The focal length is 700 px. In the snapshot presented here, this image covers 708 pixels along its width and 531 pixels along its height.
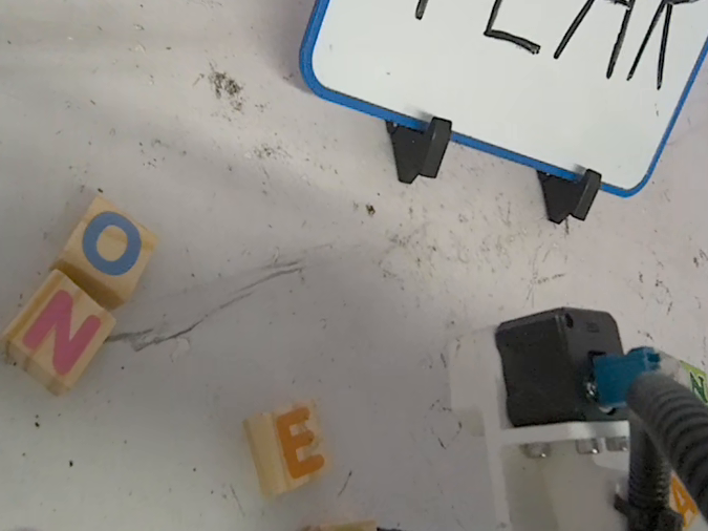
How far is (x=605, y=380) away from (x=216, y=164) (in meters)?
0.19

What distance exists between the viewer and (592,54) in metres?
0.45

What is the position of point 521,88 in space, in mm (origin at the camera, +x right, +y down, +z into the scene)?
(97, -100, 424)

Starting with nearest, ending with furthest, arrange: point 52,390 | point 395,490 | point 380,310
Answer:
point 52,390 → point 395,490 → point 380,310

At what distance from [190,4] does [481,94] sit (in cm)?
17.2

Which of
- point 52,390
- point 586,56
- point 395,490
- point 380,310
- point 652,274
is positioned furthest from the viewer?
point 652,274

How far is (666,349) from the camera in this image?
54.1 cm

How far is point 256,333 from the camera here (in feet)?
1.03

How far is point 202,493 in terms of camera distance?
277mm

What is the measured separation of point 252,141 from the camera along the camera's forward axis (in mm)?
344

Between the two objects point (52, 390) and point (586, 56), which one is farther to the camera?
point (586, 56)

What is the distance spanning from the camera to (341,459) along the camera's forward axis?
0.33 m

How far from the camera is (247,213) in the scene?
32.9cm

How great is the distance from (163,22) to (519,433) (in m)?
0.24

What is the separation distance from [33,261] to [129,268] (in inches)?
1.41

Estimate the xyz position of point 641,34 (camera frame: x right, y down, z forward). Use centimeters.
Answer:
(18.1, -14.0, 46.1)

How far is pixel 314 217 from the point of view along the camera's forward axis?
0.35 meters

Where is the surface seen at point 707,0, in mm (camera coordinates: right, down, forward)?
(231, -166, 480)

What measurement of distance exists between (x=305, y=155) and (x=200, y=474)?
0.16 m

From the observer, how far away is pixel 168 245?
0.30 metres

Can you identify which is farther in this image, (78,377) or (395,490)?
(395,490)

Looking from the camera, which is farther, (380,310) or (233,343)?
(380,310)

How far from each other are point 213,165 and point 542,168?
23.1 centimetres
